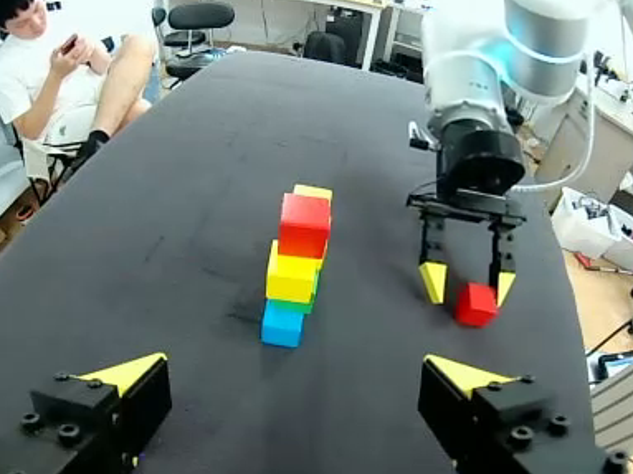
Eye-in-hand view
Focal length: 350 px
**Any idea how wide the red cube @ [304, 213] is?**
3.0 cm.

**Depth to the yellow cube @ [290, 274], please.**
22.1 cm.

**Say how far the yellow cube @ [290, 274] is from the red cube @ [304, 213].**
4.0 cm.

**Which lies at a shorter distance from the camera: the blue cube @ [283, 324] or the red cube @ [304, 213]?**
The red cube.

